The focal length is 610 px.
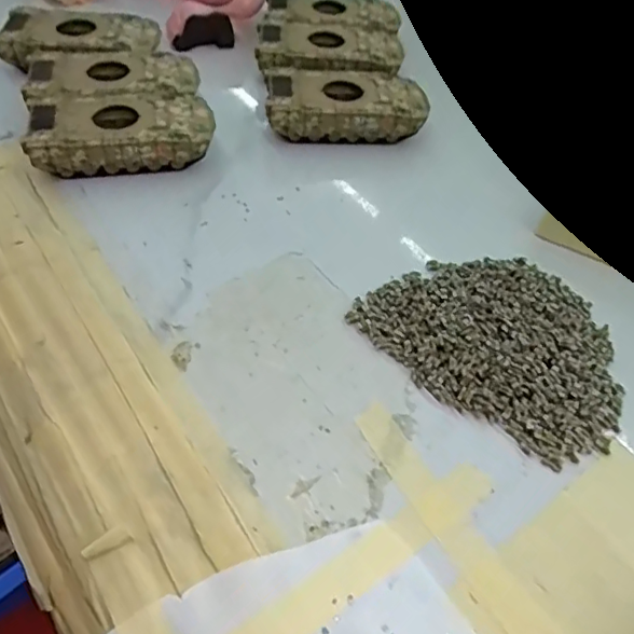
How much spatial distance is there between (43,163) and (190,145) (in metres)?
0.076

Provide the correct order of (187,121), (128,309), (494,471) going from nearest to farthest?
(494,471) → (128,309) → (187,121)

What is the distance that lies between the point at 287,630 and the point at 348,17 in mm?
393

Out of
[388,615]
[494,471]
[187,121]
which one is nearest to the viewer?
[388,615]

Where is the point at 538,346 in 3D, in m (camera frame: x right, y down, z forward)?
(0.098, 0.013, 0.267)

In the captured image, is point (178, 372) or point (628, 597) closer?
point (628, 597)

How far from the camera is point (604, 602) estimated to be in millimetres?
205

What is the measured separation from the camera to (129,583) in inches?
7.74

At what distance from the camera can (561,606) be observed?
0.670ft

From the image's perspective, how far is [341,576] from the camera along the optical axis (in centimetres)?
20.6

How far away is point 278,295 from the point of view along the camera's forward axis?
0.933 feet

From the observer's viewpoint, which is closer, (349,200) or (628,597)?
(628,597)

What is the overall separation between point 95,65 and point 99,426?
242mm

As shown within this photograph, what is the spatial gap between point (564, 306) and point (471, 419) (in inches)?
3.24

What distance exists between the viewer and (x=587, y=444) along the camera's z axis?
0.797 ft

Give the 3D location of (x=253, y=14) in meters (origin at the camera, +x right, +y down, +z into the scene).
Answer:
(-0.046, -0.222, 0.445)

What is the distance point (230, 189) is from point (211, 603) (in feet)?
0.706

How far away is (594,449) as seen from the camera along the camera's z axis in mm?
242

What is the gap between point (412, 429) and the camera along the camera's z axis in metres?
0.245

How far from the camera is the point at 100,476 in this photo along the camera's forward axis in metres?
0.214

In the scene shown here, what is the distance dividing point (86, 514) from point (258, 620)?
67 millimetres

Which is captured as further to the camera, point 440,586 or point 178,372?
point 178,372

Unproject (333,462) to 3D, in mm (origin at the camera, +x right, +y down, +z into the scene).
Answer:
(6, 56, 234)
